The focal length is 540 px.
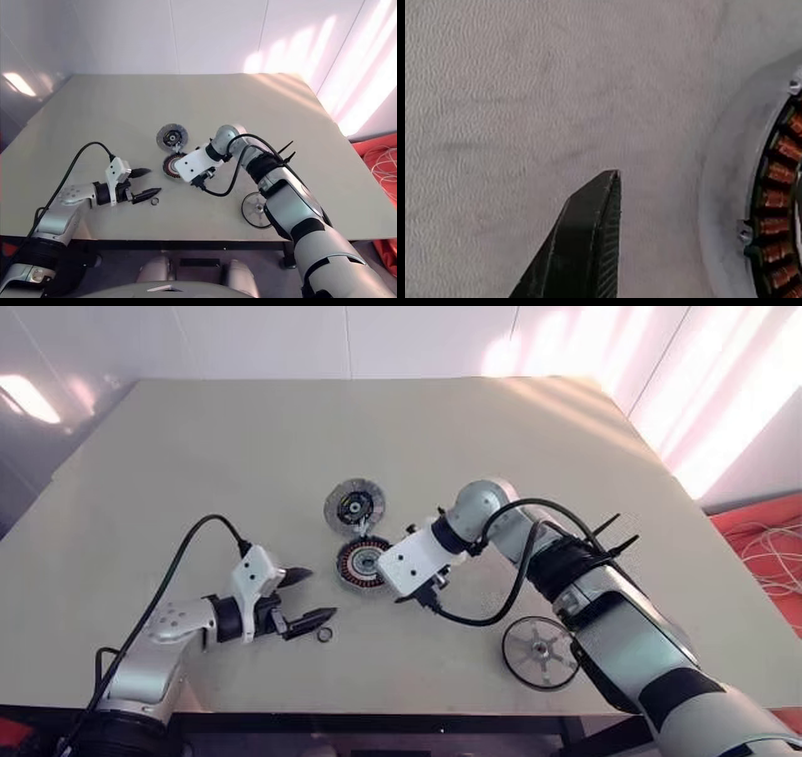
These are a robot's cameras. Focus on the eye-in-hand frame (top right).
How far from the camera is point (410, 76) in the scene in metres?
0.12

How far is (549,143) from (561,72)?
17mm

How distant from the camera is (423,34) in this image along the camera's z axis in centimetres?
11.7

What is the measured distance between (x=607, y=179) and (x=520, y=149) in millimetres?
36

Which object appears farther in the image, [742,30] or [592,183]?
[742,30]

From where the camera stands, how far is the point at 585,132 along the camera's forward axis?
12.7 cm

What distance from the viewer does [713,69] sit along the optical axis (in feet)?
0.44

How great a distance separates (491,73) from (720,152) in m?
0.06

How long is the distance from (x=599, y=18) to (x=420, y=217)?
0.06 meters

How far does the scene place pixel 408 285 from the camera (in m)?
0.12

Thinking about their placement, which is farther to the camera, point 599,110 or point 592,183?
point 599,110

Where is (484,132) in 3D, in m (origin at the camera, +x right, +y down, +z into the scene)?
(-0.026, -0.004, 0.121)

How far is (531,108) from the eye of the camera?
12.4 centimetres

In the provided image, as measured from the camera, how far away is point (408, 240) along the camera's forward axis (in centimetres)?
11.8

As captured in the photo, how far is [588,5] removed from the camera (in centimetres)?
12.6

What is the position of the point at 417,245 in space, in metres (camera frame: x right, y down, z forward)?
(-0.039, 0.020, 0.119)

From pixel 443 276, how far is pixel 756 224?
6.9 cm

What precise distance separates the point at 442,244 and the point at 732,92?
3.06 inches

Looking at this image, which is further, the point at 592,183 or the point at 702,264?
the point at 702,264

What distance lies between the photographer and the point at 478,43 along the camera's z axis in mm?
120

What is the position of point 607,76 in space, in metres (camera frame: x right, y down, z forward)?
(0.001, -0.017, 0.128)
